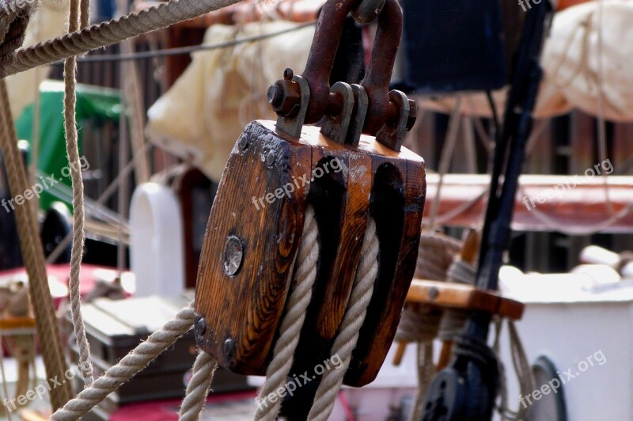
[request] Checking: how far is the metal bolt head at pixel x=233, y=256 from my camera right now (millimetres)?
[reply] 1111 millimetres
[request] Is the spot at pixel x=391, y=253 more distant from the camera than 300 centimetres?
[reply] no
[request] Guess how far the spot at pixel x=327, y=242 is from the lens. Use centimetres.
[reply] 110.1 centimetres
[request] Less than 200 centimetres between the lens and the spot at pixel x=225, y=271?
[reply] yes
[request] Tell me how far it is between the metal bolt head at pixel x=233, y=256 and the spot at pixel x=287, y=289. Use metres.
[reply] 0.069 metres
